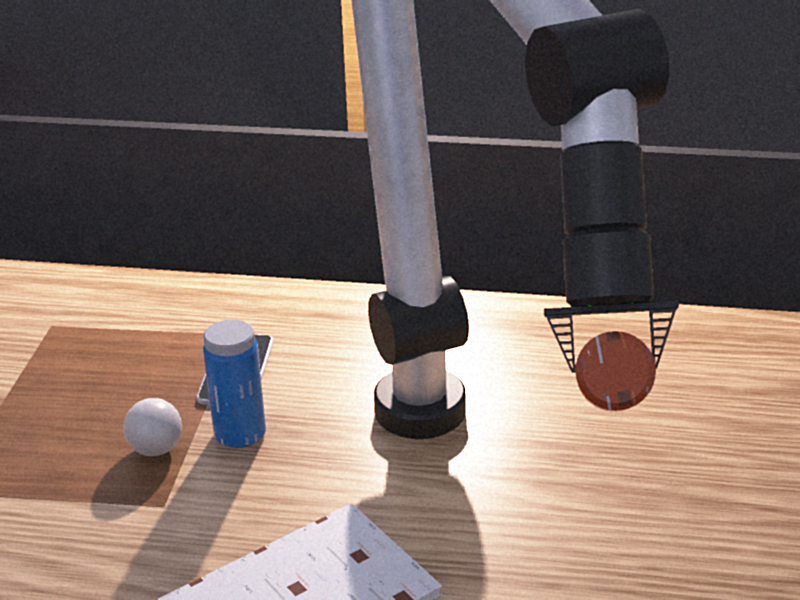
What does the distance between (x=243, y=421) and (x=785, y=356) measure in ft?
2.258

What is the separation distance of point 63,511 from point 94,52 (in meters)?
3.612

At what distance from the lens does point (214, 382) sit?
1.507m

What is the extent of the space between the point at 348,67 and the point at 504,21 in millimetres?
2015

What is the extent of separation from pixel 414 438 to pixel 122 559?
1.191 feet

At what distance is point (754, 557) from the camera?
4.517 feet

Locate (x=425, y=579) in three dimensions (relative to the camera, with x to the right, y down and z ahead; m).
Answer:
(0.026, 0.282, 1.345)

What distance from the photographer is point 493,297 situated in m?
1.824

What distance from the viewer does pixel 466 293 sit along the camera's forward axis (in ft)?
6.019

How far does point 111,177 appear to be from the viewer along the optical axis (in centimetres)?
204.7

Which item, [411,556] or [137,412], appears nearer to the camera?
[411,556]

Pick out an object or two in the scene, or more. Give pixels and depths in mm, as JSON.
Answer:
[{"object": "jar", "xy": [234, 383], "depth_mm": 1501}]

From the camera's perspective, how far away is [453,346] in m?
1.531

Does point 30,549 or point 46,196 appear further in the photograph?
point 46,196

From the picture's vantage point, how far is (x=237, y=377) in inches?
58.97

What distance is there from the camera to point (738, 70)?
14.799 ft

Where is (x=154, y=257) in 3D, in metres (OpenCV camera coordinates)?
(-0.389, -0.067, 2.112)

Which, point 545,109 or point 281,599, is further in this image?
point 281,599
